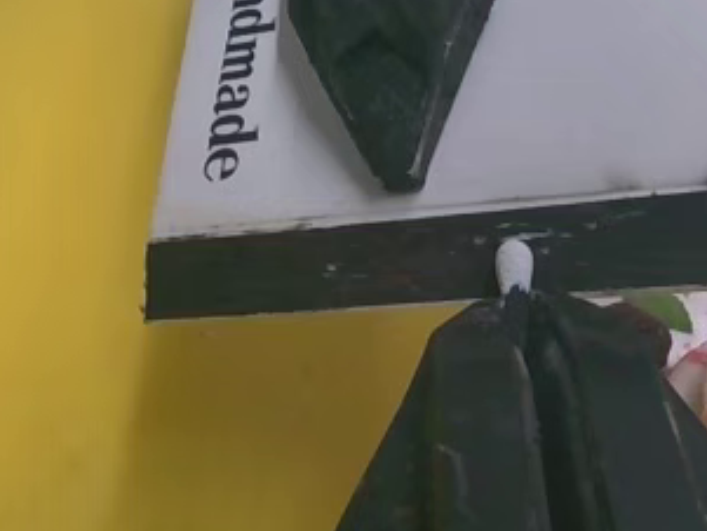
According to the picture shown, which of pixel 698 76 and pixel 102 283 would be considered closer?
pixel 698 76

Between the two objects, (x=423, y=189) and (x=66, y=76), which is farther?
(x=66, y=76)

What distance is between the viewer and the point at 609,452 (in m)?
0.069

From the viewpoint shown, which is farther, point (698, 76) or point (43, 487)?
point (43, 487)

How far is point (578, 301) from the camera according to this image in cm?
9.6

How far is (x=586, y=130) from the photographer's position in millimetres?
112

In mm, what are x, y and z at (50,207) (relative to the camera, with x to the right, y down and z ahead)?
(-59, -11, 185)

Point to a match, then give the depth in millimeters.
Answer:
(513,264), 110 millimeters

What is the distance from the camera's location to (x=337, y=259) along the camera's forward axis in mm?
120

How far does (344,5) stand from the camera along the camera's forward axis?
0.121 meters

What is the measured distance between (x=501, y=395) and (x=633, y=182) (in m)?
0.044

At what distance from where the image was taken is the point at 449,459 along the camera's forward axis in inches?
2.76

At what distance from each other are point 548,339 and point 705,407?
93mm

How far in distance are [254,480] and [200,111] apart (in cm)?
7.2

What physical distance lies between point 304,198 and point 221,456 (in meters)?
0.067

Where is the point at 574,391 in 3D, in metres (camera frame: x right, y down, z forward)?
(0.019, 0.011, 0.077)

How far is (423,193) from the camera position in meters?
0.117

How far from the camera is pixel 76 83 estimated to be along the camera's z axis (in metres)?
0.203
